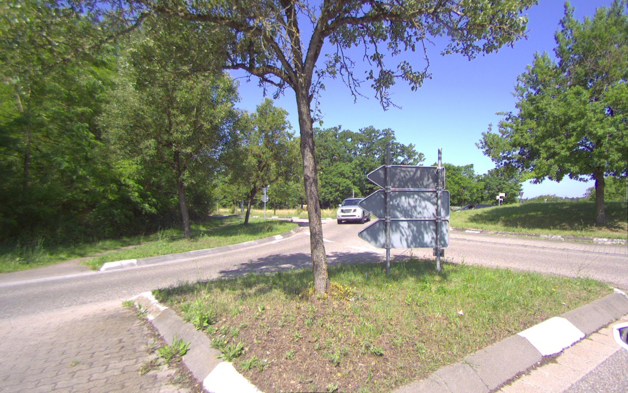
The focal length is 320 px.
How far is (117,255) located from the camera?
8.53 m

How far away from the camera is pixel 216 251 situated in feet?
33.1

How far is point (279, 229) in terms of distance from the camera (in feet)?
49.8

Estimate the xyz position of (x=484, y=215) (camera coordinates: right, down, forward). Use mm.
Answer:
(9646, 889, 18431)

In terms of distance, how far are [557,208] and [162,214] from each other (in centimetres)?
2194

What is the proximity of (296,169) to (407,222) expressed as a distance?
259 cm

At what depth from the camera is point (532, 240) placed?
11009 mm

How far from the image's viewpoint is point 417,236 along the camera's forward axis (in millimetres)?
5860

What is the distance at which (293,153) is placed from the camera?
4018 mm

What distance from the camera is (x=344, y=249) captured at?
1000cm

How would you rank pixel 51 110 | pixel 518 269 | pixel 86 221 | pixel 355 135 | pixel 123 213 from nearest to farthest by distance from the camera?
pixel 518 269 → pixel 51 110 → pixel 86 221 → pixel 123 213 → pixel 355 135

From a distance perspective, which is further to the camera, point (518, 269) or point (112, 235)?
point (112, 235)

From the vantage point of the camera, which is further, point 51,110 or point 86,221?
point 86,221

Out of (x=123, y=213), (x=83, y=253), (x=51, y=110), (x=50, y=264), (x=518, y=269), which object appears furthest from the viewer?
(x=123, y=213)

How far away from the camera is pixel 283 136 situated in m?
18.0

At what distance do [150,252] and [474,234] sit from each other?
11700mm

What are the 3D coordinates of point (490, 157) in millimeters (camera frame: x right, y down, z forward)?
(8771, -1986, 16241)

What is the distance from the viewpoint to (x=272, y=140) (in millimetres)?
18611

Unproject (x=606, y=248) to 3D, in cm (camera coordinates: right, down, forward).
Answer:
(846, 137, 938)

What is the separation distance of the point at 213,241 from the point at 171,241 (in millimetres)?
1847

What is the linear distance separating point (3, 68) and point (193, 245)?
8495mm

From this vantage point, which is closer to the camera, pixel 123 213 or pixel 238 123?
pixel 238 123

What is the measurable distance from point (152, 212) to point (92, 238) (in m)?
4.65
